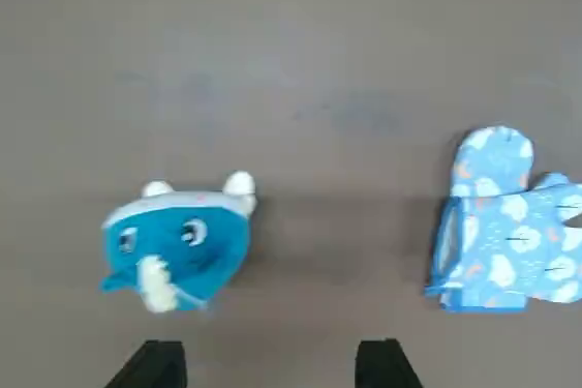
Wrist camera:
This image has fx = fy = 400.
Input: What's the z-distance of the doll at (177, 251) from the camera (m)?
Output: 0.348 metres
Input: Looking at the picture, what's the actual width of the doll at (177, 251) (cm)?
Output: 13.9 centimetres
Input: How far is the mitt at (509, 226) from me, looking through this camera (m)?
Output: 0.523 metres
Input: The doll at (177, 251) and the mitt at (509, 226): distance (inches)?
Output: 16.6 inches
